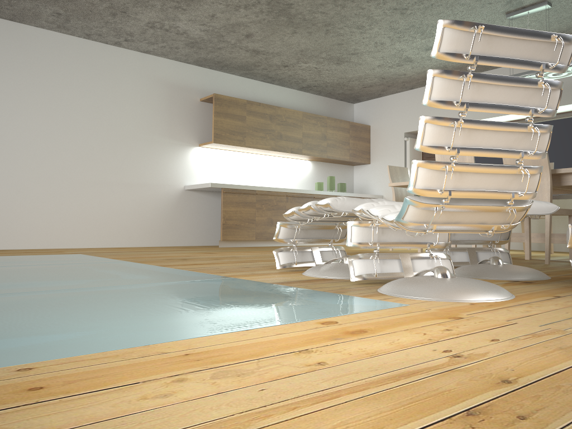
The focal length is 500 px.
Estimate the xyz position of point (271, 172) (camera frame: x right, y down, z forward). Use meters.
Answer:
(-0.22, -0.41, 7.51)

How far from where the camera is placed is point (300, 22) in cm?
527

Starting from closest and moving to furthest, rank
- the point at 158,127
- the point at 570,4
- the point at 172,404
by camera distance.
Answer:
the point at 172,404 < the point at 570,4 < the point at 158,127

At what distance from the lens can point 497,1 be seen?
475cm

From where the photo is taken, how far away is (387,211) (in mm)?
2094

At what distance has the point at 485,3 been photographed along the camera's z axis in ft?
15.7

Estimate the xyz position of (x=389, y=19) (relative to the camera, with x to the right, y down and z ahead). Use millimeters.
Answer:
(1082, -1887, 5196)

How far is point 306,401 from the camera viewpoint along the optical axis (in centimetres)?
77

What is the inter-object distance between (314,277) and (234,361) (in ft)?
5.56

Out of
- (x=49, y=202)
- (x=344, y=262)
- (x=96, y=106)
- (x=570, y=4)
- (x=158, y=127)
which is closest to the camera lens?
(x=344, y=262)

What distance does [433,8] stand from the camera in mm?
4908

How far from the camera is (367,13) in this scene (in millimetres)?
5039

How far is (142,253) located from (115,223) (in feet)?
4.52

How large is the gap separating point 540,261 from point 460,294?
2805 millimetres

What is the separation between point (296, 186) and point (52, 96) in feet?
12.2

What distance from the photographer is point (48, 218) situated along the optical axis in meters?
5.49

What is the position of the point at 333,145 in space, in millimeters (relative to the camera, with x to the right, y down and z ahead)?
(748, -858, 7848)

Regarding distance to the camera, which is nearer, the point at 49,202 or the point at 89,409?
the point at 89,409

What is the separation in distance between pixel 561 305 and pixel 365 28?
14.1ft

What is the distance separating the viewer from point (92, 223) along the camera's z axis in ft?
19.0

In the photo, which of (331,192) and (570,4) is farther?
(331,192)

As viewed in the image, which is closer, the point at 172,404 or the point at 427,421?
the point at 427,421

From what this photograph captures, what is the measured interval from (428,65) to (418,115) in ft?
3.84
